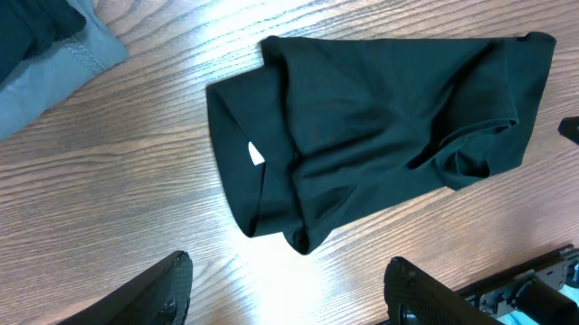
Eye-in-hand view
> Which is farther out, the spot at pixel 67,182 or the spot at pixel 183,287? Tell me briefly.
Probably the spot at pixel 67,182.
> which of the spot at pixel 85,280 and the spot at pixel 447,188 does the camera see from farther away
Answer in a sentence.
The more distant is the spot at pixel 447,188.
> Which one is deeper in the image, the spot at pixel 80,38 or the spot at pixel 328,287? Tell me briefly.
Probably the spot at pixel 328,287.
